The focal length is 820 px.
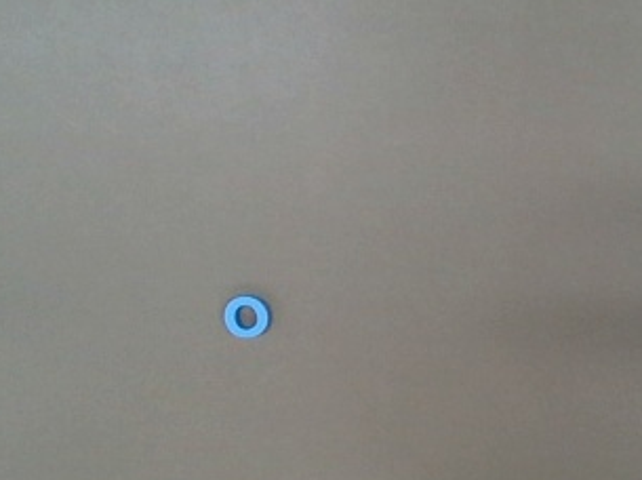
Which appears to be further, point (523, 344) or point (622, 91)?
point (523, 344)

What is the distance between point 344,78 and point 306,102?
0.032 meters

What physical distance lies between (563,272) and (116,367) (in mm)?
346

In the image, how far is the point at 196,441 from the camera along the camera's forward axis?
25.59 inches

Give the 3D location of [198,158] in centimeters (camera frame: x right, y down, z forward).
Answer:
(-8.6, -5.9, 61.1)

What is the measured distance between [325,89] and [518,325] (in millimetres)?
223

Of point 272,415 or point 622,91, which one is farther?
point 272,415

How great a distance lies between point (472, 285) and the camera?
0.596m

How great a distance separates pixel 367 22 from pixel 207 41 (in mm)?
115

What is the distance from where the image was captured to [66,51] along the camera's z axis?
612 mm

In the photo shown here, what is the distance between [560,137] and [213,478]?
1.224ft

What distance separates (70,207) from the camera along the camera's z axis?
632 millimetres

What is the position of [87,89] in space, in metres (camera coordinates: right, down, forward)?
(-0.165, -0.108, 0.615)

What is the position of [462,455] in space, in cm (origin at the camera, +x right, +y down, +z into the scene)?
(10.9, 16.6, 62.0)

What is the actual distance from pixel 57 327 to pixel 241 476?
18.0cm

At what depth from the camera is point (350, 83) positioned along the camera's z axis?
58.5 centimetres

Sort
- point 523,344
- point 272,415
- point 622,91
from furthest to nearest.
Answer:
point 272,415 → point 523,344 → point 622,91

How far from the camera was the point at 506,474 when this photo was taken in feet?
2.025

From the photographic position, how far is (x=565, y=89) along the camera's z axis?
0.562m

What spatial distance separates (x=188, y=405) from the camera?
0.646m

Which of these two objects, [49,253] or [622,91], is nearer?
[622,91]

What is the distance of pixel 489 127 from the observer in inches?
22.62

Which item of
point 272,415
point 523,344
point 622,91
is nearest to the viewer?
point 622,91
